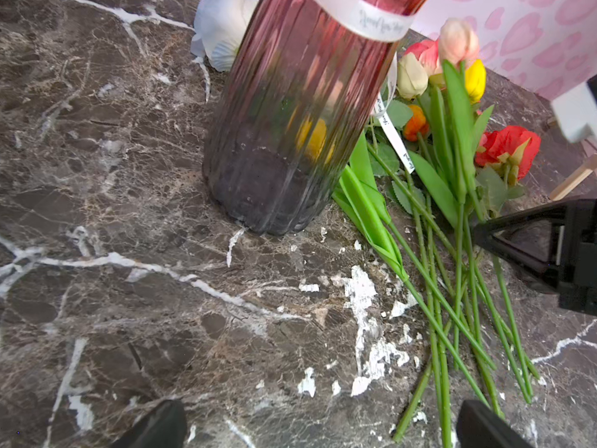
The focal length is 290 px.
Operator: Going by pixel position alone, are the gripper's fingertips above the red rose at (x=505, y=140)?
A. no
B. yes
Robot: A. no
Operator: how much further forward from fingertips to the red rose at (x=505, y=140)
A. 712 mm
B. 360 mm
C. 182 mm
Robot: B. 360 mm
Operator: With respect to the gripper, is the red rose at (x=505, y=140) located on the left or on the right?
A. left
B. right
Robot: B. right
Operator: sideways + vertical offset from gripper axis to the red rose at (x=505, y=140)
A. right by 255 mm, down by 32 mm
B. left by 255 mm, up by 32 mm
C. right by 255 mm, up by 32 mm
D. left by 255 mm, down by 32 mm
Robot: C. right by 255 mm, up by 32 mm
